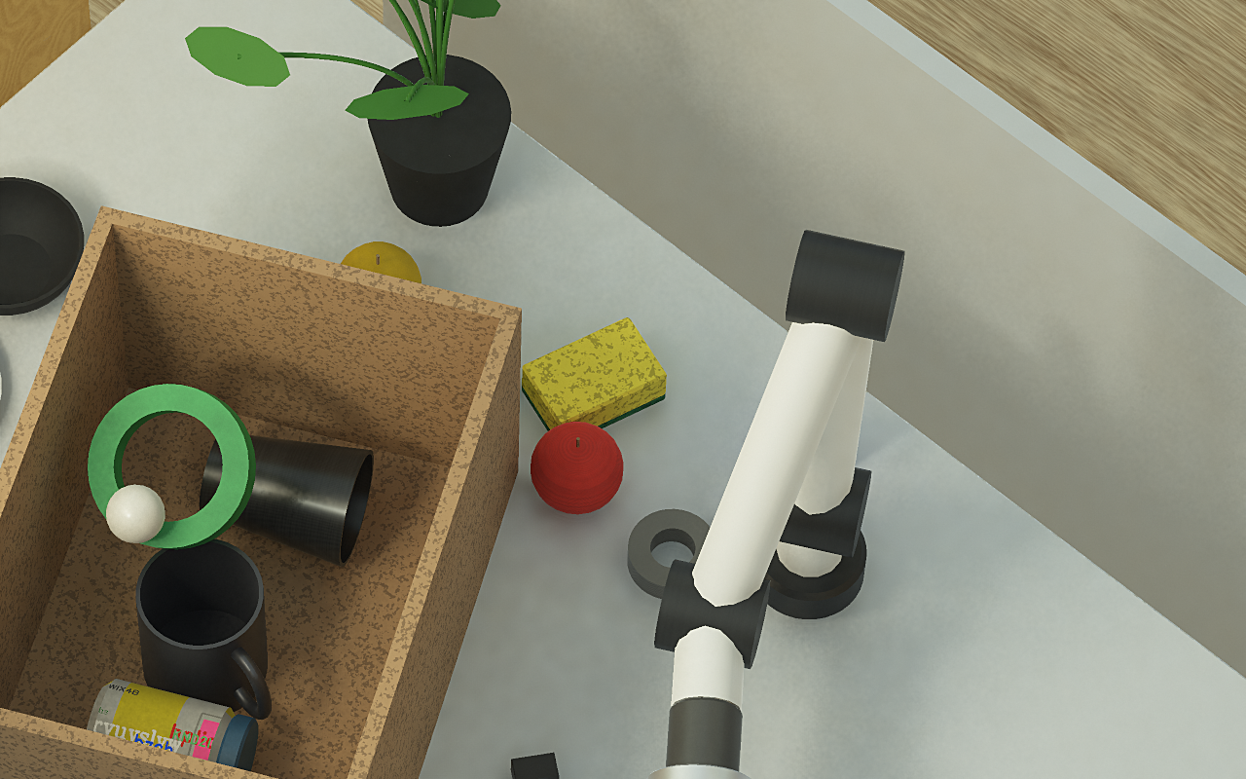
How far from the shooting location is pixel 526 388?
3.876 meters

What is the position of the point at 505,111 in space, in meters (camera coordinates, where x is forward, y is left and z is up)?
(3.902, 0.085, 0.201)

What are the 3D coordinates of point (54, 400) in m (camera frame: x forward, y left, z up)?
(3.647, 0.385, -0.008)

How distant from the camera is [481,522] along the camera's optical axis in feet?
12.229

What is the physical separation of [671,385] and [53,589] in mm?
471

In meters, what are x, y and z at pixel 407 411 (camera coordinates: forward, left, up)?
(3.802, 0.152, -0.015)

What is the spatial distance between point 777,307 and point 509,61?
296mm

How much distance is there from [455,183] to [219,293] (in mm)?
238

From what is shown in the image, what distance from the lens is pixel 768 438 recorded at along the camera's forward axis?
3.574 metres

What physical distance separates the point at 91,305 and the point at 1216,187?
140.9 cm

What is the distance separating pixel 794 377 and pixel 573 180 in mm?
481

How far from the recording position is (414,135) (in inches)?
153.11

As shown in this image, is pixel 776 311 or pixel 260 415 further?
pixel 776 311

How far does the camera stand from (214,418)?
367.2cm

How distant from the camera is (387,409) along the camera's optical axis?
3807 mm

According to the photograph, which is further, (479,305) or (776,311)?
(776,311)

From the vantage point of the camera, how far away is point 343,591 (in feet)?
12.459

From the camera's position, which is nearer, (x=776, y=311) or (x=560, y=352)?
(x=560, y=352)

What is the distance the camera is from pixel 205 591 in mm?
3759

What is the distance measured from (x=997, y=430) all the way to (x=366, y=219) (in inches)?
21.95

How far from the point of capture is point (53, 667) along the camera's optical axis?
3.760 metres
